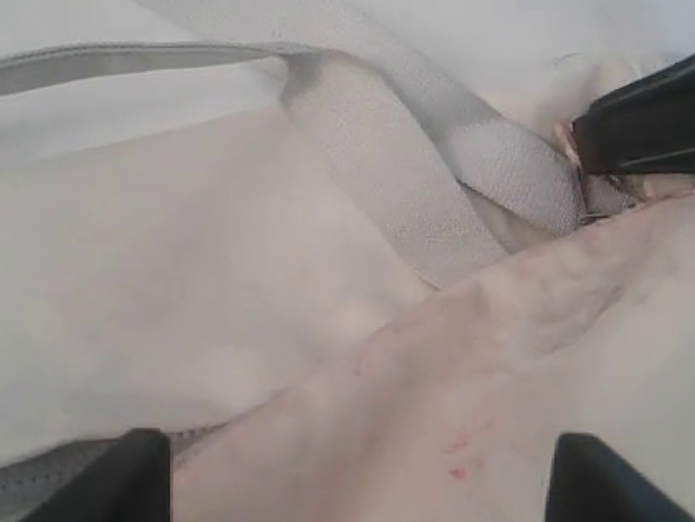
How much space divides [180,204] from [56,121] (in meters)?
0.050

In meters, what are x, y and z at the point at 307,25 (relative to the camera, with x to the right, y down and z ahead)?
(-0.016, -0.093, 0.324)

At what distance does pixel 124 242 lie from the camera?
0.254m

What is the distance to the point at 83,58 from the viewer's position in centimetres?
28.5

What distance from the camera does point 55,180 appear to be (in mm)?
262

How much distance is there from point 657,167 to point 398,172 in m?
0.097

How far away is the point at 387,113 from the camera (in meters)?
0.307

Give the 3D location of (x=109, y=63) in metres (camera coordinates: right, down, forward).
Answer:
(-0.084, -0.070, 0.290)

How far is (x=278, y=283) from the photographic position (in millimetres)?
266

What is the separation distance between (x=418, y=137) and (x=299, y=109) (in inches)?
1.82

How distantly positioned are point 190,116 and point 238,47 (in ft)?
0.116

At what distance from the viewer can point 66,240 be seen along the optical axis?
24.9cm

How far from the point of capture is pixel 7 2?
11.25 inches

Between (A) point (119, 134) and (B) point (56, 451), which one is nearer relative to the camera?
(B) point (56, 451)

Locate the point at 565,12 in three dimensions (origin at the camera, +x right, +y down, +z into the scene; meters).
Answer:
(0.119, -0.135, 0.444)

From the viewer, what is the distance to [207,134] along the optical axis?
294 mm

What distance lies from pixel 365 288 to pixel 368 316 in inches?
0.44

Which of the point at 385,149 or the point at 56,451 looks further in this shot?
the point at 385,149

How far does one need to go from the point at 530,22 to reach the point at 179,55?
0.204m

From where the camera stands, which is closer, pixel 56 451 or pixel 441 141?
pixel 56 451

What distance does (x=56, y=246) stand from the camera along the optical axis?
0.246 m
